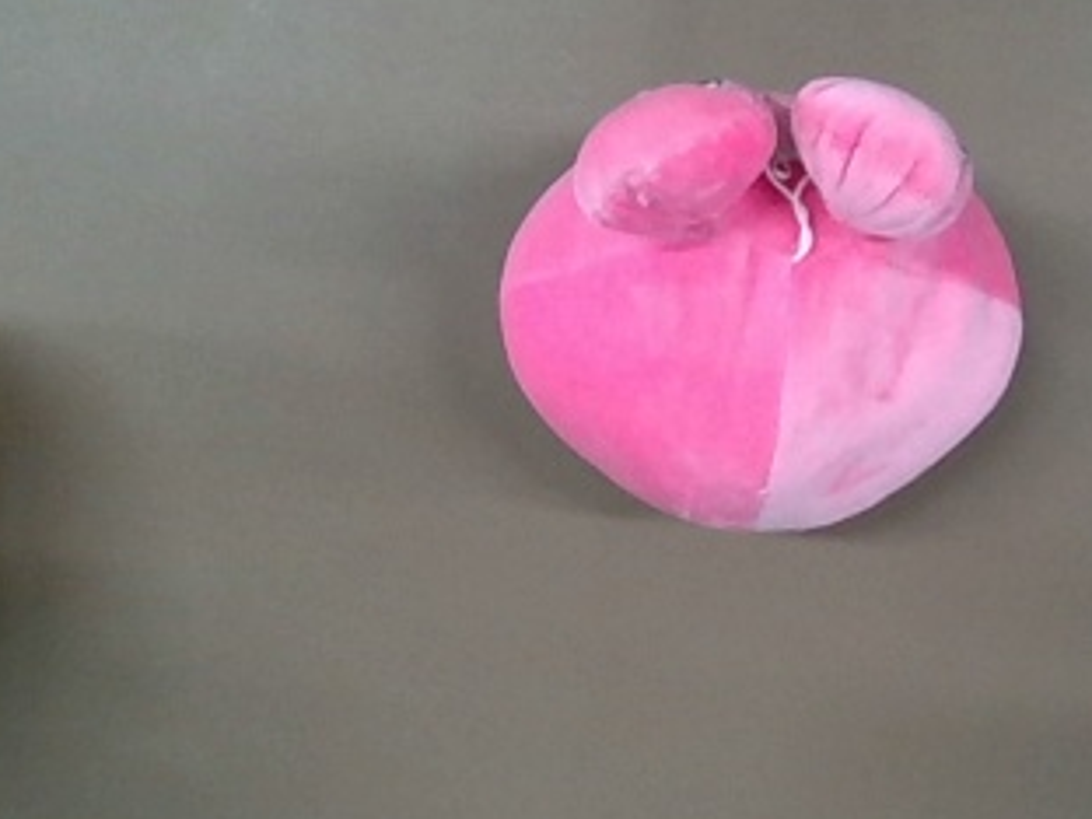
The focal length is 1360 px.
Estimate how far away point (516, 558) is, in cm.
57.3
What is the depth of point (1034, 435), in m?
0.56
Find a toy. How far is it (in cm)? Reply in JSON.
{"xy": [761, 302], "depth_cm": 41.1}
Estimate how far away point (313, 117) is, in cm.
55.2
